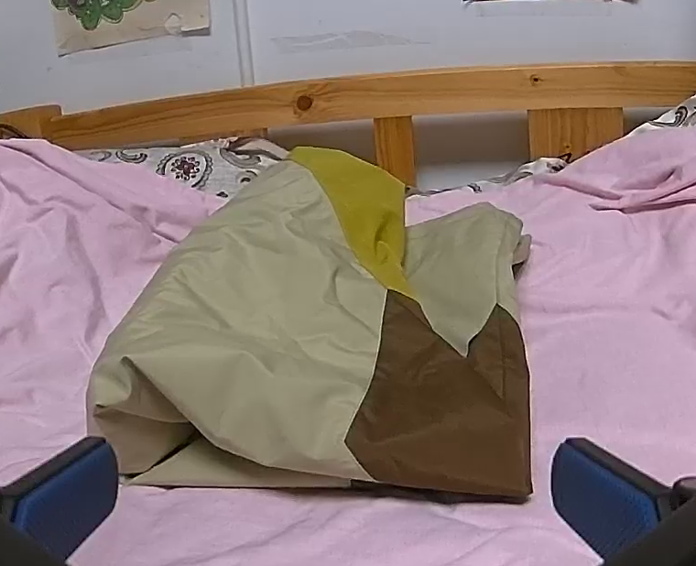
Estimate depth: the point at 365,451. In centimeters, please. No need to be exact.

32

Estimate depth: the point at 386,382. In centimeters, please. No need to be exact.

37

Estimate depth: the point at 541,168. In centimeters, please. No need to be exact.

74

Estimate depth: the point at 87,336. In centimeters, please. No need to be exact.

55

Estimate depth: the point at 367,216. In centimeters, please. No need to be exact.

52

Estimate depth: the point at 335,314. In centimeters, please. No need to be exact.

43

